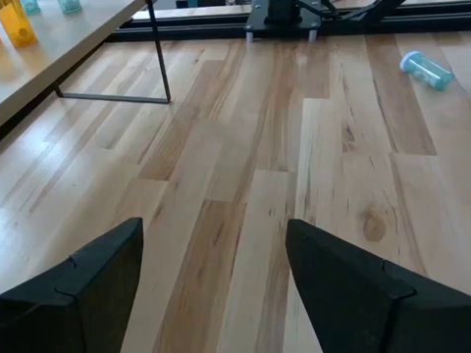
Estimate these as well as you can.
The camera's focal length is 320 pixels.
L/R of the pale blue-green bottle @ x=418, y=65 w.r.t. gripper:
right
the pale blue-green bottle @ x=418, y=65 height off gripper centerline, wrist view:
5.5 centimeters up
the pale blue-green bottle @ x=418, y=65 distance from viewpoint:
40.9 centimeters
